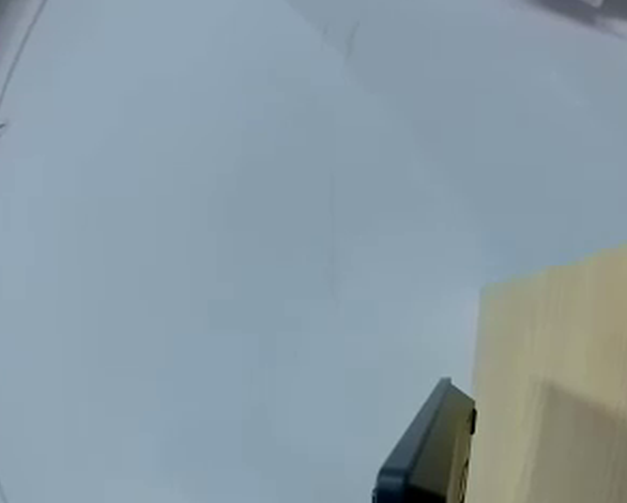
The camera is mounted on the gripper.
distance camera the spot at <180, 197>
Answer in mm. Approximately 619 millimeters
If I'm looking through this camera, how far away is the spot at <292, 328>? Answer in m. Approximately 0.520 meters
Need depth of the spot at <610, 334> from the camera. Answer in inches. Approximately 5.0 inches
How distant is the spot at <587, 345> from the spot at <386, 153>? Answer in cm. Approximately 45.3 centimeters
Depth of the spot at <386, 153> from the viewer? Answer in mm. Approximately 544 millimeters
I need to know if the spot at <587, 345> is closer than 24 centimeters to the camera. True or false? True
